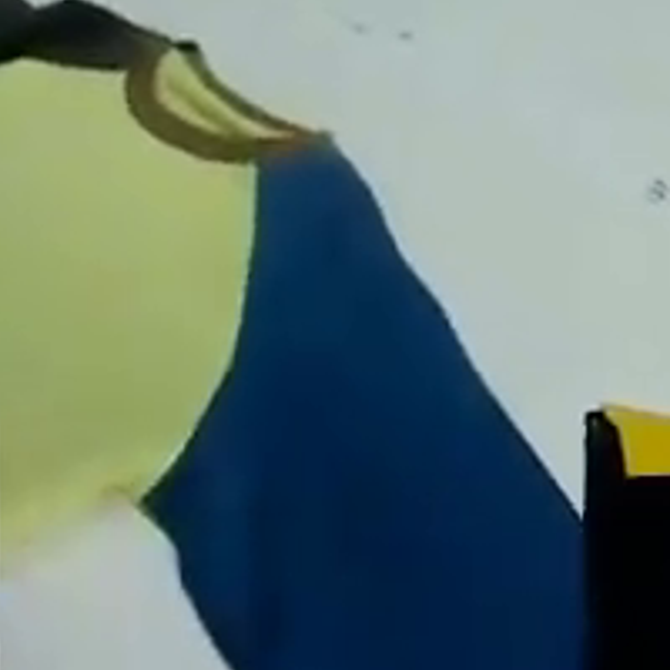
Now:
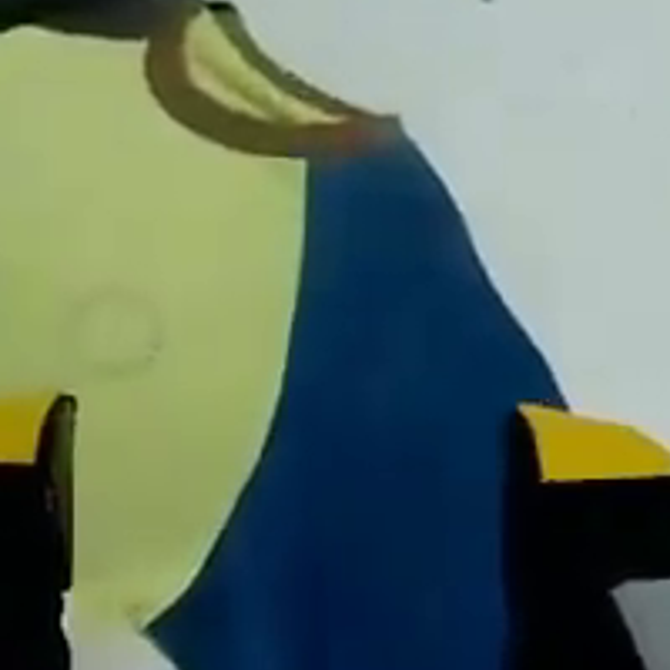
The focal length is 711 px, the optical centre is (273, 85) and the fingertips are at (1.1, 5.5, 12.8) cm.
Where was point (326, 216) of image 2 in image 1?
[272, 211]
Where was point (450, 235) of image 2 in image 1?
[373, 227]
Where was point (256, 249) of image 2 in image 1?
[214, 238]
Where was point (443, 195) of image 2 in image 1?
[367, 195]
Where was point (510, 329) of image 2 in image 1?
[428, 304]
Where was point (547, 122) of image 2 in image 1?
[459, 141]
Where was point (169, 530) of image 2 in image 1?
[152, 431]
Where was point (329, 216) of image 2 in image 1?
[275, 211]
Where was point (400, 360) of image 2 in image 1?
[333, 318]
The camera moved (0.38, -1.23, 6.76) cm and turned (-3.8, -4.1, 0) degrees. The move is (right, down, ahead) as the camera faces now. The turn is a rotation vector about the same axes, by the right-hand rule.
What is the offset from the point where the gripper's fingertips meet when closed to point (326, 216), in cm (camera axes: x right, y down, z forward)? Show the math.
Match in image 1: (272, 211)
Lens distortion: small
Corrected for the turn = (272, 211) rotated by (3.8, 4.1, 0) degrees = (323, 163)
Disparity in y = 163 - 216 = -53 px
Pixels from centre = 163 - 85 = 78 px
Depth = (focal length × move down - pixels from centre × move ahead) / disparity = (711 × (-1.23) - 78 × 6.76) / (-53) = (-874.53 - 527.28) / (-53) = -1401.81 / (-53) = 26.4 cm
Right of the camera = (x - centre x) × depth / focal length = (326 - 273) × 26.4 / 711 = 2.0 cm
Down from the camera = (y - centre y) × depth / focal length = (216 - 85) × 26.4 / 711 = 4.9 cm
From the fingertips = (right, down, depth) - fingertips = (2.0, 4.9, 26.4) - (1.1, 5.5, 12.8) = (0.9, -0.6, 13.6) cm
Would closing now pinch that exact spot? no
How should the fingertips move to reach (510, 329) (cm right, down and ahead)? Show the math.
Match in image 1: (428, 304)
Lens distortion: too large to triangulate
Depth by eye ≈ 21.4 cm
Right of the camera ≈ 7.8 cm
Down from the camera ≈ 8.0 cm
From the fingertips = (right, down, depth) - fingertips = (7.8, 8.0, 21.4) - (1.1, 5.5, 12.8) = (6.7, 2.5, 8.6) cm
Would closing now pinch that exact spot? no
